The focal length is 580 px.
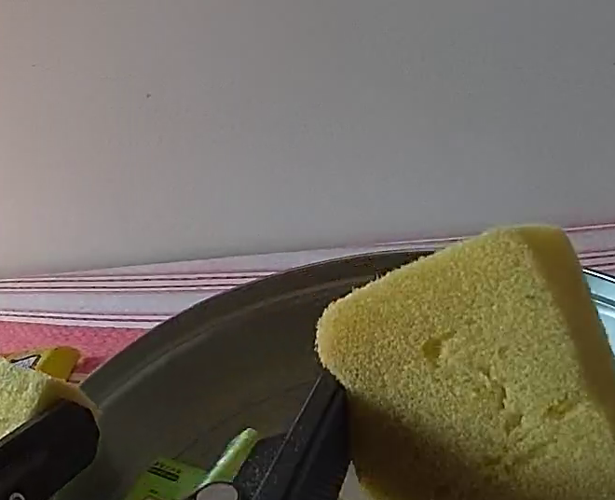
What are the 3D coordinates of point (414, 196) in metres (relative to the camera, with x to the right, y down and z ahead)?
(0.077, -0.039, 0.407)

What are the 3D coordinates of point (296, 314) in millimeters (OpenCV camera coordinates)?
(-6, 31, 275)

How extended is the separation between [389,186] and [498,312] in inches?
12.61

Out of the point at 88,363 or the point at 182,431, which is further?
the point at 88,363

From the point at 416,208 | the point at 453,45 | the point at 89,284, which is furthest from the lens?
the point at 89,284

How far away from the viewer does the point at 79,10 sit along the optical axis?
1.368 ft

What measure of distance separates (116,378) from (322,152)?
235 mm

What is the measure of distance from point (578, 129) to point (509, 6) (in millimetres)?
97

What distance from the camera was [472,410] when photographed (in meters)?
0.093

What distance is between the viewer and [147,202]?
480mm

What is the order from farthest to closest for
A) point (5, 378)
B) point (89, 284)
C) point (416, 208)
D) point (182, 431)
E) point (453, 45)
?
point (89, 284)
point (416, 208)
point (453, 45)
point (182, 431)
point (5, 378)

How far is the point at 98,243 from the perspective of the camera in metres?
0.518

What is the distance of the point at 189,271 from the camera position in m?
0.461

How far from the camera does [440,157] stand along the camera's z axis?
0.388m

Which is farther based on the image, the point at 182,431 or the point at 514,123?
the point at 514,123

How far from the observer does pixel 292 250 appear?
0.458 meters

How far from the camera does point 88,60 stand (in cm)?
43.5

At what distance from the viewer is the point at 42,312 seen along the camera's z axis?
1.528ft

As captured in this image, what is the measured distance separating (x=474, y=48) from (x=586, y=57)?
0.245 ft

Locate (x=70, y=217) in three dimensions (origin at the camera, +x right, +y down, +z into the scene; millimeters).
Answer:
(-231, -28, 516)

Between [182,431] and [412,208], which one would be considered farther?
[412,208]

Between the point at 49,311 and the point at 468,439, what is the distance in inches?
17.75
